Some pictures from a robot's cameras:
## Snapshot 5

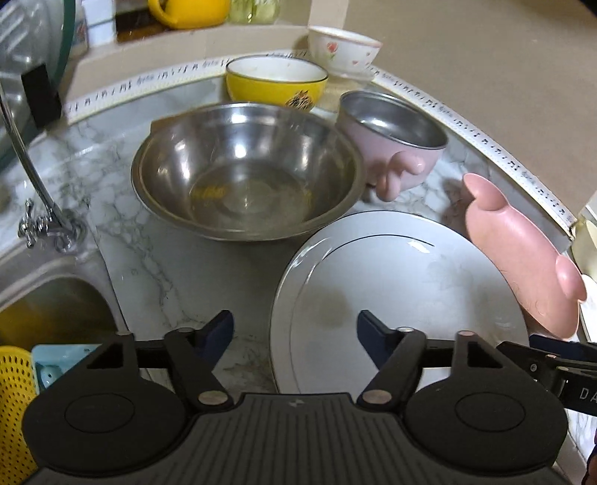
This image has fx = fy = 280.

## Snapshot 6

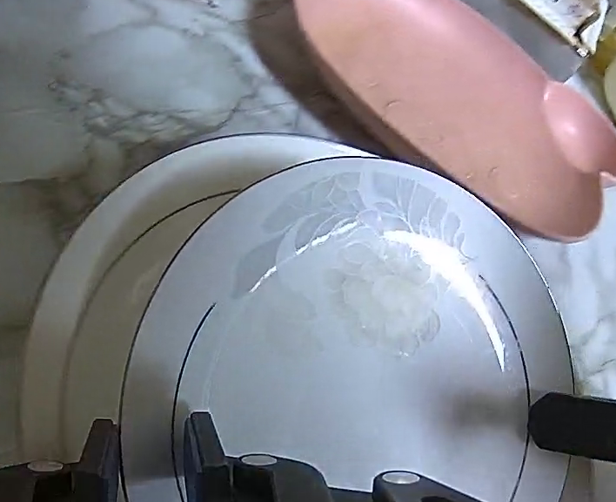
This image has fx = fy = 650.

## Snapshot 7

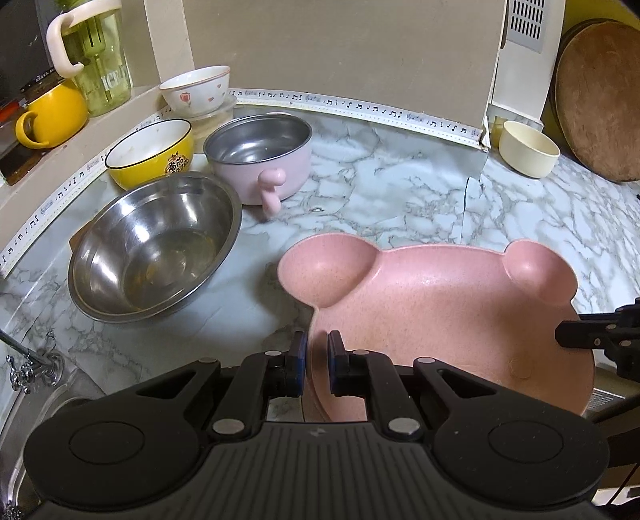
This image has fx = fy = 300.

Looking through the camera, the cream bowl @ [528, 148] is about 34.9 cm away.
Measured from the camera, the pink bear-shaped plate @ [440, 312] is 19.5 cm away.
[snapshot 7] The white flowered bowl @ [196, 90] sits 34.2 cm from the camera.
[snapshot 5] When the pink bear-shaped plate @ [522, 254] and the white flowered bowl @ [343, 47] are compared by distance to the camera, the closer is the pink bear-shaped plate.
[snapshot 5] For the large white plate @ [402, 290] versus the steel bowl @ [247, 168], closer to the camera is the large white plate.
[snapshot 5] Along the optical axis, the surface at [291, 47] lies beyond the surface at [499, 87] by 12.7 cm.
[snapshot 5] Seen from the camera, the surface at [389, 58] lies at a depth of 37.5 cm.
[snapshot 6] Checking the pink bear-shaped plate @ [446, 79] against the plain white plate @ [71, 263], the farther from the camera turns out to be the pink bear-shaped plate.
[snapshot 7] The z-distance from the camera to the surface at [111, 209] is 27.8 cm.
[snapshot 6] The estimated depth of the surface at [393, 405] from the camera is 19.2 cm.
